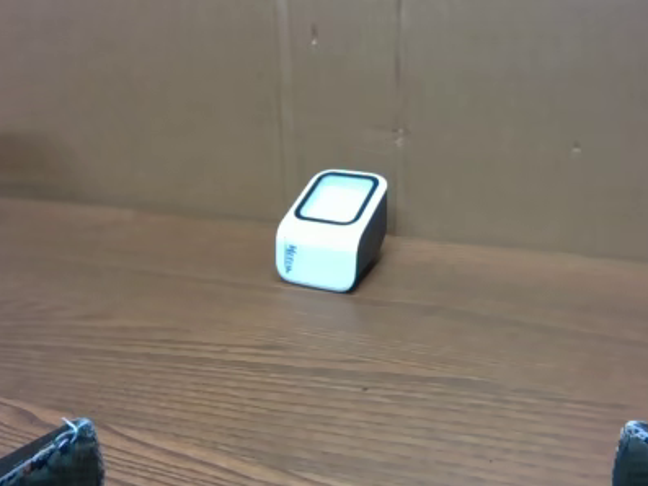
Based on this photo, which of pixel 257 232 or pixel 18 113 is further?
pixel 18 113

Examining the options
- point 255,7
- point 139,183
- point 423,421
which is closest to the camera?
point 423,421

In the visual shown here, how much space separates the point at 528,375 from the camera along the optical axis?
1.300 feet

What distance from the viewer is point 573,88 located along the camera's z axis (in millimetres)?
529

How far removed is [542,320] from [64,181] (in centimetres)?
72.6

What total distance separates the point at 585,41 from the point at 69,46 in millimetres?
654

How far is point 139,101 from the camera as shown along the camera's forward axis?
29.00 inches

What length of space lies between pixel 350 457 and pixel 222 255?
0.35 meters

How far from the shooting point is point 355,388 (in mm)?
394

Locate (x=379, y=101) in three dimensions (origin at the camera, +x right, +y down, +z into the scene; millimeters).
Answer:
(65, -162, 610)

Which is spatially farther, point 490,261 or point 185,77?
point 185,77

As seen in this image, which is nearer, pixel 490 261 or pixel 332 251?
pixel 332 251

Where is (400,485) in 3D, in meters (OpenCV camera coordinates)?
(0.046, 0.146, 0.311)

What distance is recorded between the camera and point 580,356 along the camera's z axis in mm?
414

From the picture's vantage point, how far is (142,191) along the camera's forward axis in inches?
31.17

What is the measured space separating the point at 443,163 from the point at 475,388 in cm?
30.0

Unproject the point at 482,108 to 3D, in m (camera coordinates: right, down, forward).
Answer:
(0.173, -0.147, 0.570)

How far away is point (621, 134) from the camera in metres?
0.53

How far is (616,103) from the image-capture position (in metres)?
0.52

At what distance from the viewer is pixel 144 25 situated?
0.69m

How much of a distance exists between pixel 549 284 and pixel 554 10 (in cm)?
27.2

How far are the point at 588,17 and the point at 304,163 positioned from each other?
35.2cm

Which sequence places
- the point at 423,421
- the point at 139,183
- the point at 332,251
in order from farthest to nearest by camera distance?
1. the point at 139,183
2. the point at 332,251
3. the point at 423,421
